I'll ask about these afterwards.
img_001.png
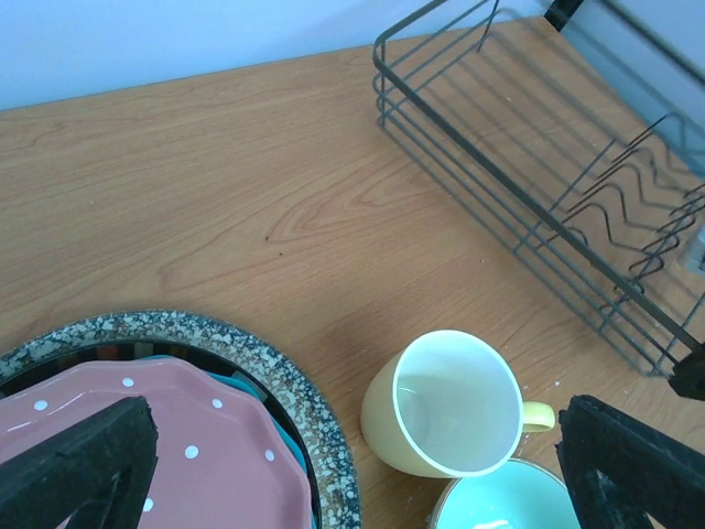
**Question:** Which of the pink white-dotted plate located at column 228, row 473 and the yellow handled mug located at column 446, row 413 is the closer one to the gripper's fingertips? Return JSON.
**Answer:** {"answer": "pink white-dotted plate"}

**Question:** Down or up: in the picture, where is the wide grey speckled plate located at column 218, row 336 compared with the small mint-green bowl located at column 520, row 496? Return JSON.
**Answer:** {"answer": "up"}

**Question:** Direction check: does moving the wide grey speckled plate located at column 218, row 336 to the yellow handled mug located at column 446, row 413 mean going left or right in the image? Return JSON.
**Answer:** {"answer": "right"}

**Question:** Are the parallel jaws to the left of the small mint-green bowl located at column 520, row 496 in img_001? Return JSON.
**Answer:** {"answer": true}

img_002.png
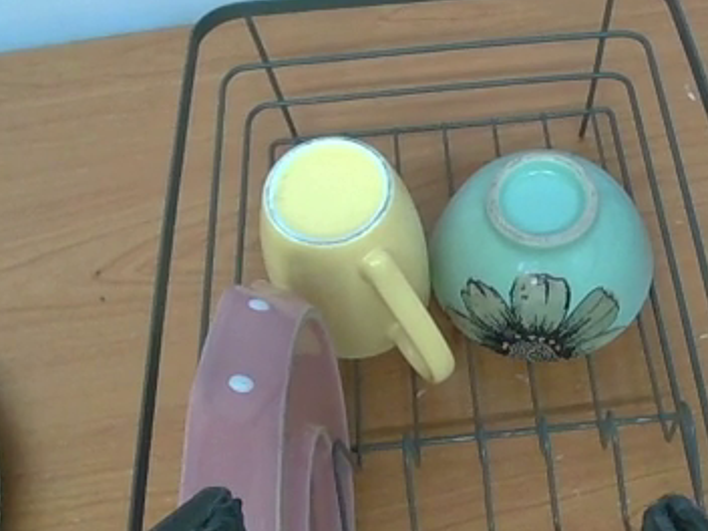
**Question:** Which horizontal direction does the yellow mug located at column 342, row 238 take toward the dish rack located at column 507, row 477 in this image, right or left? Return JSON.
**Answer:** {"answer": "right"}

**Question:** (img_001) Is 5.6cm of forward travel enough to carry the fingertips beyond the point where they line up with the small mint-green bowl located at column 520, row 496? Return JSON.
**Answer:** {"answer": false}

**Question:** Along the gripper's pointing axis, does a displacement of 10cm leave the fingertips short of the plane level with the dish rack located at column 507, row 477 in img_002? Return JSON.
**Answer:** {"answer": true}

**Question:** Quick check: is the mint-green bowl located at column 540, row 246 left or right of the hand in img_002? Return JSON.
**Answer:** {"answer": "right"}

